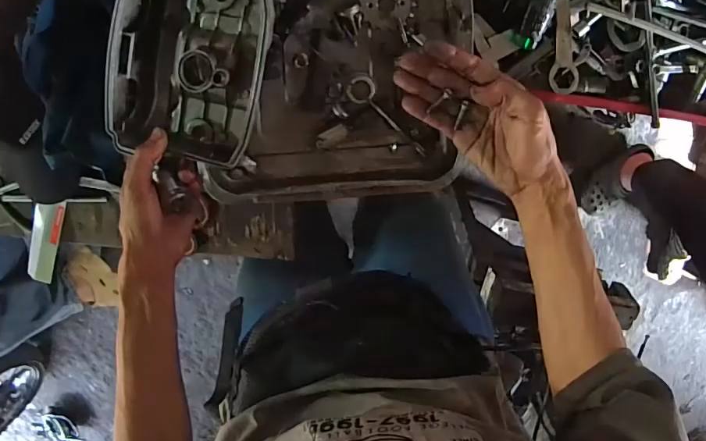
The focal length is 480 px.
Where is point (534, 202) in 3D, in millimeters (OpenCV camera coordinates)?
(157, -14, 397)

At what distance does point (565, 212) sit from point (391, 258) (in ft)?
0.819

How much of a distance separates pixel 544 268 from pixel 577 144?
89.1 cm

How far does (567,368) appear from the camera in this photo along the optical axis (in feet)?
1.232

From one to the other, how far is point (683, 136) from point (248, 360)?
1.366 meters

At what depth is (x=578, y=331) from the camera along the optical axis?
1.211ft

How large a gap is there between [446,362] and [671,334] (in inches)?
63.23

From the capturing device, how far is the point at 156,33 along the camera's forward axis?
400 mm

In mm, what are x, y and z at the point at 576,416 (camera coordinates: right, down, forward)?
(189, 174, 359)

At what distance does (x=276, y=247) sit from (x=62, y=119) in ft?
0.979

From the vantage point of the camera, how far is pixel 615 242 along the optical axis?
134.3 cm

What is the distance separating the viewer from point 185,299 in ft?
4.941

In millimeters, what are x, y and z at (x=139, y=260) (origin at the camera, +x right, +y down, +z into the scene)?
(-188, 38, 393)

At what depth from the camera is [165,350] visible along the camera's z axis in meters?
0.399

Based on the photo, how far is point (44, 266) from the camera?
1.895 ft

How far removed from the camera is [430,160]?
0.541m

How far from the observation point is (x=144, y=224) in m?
0.391

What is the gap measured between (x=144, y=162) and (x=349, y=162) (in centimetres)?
23.8
